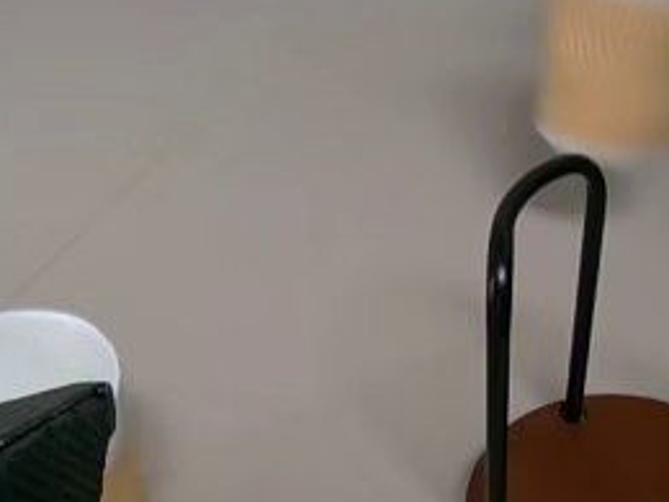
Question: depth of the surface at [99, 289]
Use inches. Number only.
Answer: 17.8

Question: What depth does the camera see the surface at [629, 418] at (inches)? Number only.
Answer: 13.9

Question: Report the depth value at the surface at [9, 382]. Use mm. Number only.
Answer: 318

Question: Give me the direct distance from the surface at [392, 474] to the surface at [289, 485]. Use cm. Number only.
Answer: 3.7

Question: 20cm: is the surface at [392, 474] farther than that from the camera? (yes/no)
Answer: Yes.

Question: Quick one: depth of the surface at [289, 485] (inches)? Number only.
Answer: 14.0

